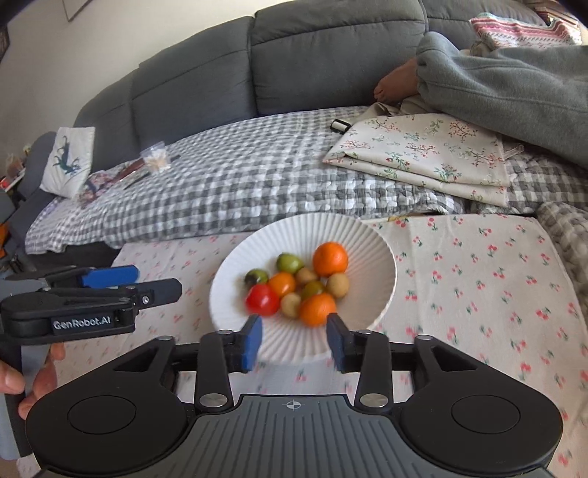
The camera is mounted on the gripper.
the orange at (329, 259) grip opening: 4.0 centimetres
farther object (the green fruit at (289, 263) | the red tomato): the green fruit
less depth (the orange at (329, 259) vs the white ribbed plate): the white ribbed plate
